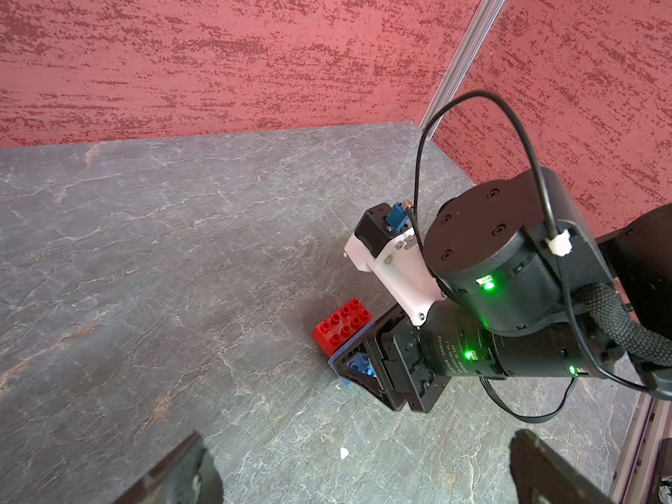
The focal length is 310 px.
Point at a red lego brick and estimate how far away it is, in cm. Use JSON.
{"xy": [334, 330], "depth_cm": 33.2}
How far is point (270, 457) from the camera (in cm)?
27.3
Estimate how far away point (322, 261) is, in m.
0.426
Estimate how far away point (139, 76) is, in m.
0.391
